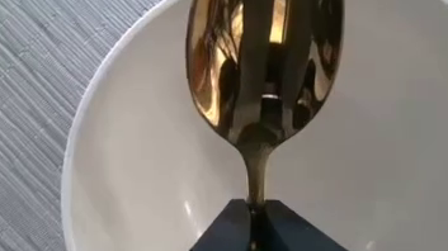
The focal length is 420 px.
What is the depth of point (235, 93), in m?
0.098
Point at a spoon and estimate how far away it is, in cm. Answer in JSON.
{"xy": [265, 22], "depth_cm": 9.4}
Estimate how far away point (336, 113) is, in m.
0.190
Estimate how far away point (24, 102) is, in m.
0.214
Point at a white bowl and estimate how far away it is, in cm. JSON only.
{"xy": [420, 169], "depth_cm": 18.3}
